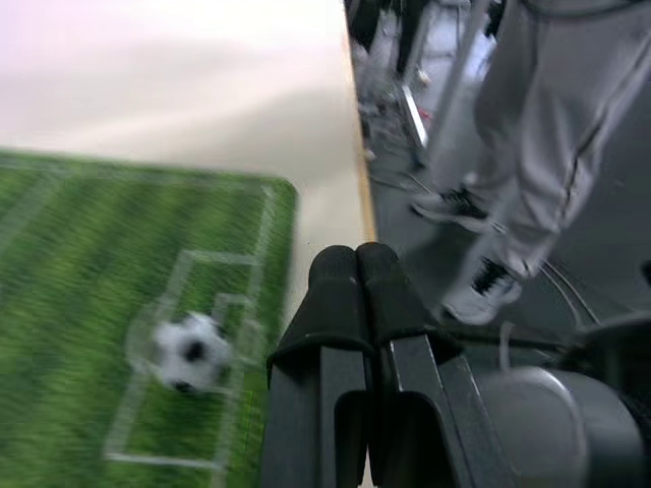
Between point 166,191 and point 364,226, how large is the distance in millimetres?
106

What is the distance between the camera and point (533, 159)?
32.03 inches

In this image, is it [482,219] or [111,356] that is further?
[482,219]

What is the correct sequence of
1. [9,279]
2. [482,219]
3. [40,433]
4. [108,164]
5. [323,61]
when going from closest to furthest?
[40,433]
[9,279]
[108,164]
[323,61]
[482,219]

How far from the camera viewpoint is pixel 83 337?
0.480ft

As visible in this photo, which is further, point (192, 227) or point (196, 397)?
point (192, 227)

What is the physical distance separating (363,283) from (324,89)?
26.7 cm

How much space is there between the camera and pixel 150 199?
20.6cm

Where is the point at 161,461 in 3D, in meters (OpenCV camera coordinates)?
(-0.049, 0.064, 0.118)

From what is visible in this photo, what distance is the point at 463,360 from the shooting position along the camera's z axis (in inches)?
2.57

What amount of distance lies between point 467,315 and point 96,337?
1058mm

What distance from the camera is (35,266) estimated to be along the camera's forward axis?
0.171m

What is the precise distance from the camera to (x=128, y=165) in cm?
22.8

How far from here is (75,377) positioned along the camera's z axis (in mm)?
135

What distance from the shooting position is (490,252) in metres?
1.062

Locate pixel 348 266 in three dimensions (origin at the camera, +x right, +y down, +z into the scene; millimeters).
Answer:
(5, 5, 86)

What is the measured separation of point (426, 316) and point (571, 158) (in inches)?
33.79

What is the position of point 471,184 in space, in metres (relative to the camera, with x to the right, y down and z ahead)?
(0.442, -0.185, 1.215)

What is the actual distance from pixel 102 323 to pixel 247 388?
6.4 centimetres

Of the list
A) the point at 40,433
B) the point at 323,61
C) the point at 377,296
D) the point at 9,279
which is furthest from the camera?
the point at 323,61

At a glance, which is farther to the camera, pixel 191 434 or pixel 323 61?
pixel 323 61

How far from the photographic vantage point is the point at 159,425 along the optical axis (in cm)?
12.5
